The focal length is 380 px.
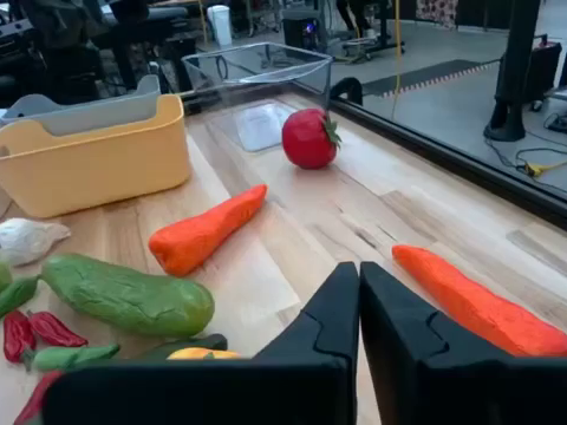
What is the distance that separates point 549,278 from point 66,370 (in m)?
0.338

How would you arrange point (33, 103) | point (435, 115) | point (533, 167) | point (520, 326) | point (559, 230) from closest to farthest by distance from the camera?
point (520, 326) → point (559, 230) → point (33, 103) → point (533, 167) → point (435, 115)

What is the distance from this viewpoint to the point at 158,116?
542 millimetres

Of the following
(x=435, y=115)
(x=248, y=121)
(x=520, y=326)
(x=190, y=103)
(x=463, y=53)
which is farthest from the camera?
(x=463, y=53)

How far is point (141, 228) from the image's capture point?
40.4 cm

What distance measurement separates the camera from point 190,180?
48.3cm

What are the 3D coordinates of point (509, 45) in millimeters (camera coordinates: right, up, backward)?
(1377, 1022, -2188)

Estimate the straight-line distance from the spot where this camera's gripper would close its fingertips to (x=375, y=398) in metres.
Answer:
0.139

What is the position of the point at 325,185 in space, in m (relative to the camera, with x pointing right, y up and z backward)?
(0.048, 0.030, -0.427)

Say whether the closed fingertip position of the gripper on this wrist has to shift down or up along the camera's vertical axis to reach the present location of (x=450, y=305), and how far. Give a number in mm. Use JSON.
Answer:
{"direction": "down", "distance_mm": 41}

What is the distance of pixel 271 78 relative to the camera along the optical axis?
46.8 cm

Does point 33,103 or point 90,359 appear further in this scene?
point 33,103

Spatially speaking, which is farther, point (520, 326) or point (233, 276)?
point (233, 276)

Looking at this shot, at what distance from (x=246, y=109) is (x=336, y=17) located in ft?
19.018

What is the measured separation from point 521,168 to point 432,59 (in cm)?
297.7

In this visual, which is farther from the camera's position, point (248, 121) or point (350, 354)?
point (248, 121)

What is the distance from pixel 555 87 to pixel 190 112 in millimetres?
3412

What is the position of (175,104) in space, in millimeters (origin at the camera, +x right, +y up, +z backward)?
(-140, 142, -521)

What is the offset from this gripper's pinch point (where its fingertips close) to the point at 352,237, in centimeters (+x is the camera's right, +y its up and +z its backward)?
(4.1, -0.4, -23.3)

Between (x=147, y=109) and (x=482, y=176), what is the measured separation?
432mm

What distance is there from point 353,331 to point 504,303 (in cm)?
19.5

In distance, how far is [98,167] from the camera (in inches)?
16.61

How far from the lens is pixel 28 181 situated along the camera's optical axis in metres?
0.411

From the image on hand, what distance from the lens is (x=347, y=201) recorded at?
392 millimetres

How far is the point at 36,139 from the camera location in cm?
50.9

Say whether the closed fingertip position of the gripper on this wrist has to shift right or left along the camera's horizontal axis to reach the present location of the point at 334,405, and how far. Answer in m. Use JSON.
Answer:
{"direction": "left", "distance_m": 0.017}

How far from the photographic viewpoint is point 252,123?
0.514 m
